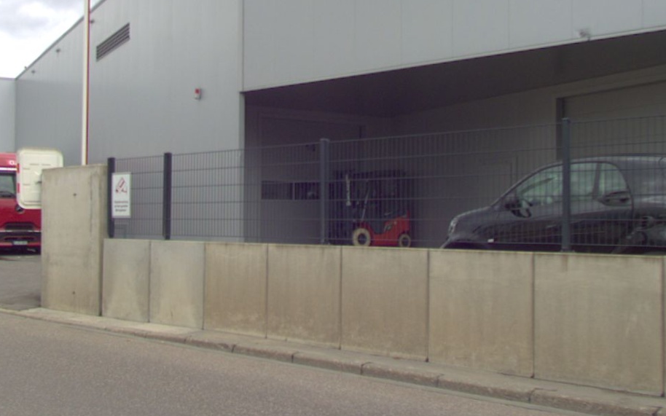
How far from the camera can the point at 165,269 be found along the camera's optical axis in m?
9.00

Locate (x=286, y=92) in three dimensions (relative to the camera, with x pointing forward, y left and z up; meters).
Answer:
(19.93, 1.30, 3.08)

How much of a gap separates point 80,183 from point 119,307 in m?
1.88

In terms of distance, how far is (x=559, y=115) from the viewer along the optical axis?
17051 mm

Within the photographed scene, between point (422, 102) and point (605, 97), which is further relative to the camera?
point (422, 102)

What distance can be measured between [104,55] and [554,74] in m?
16.7

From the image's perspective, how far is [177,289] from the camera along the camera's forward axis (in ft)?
29.2

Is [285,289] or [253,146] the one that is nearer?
[285,289]

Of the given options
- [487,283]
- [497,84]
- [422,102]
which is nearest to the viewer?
[487,283]

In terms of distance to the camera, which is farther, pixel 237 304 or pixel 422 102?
pixel 422 102

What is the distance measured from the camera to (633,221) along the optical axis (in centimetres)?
715

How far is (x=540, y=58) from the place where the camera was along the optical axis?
17.4 metres

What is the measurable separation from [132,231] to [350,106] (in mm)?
11298

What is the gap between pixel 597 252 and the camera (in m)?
6.19

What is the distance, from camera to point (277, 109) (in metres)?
19.8

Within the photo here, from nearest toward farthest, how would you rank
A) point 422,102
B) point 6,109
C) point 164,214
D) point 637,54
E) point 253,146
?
point 164,214, point 637,54, point 253,146, point 422,102, point 6,109

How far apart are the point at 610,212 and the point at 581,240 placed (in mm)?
710

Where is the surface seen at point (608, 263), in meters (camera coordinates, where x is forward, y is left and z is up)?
(6.16, -2.20, -0.43)

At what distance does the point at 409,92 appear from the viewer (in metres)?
18.2

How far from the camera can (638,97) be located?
1574cm

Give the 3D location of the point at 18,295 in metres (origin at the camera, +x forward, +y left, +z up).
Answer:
(11.26, 5.08, -1.38)

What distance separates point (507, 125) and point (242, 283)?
11545 mm

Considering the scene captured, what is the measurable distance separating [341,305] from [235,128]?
10.6 m
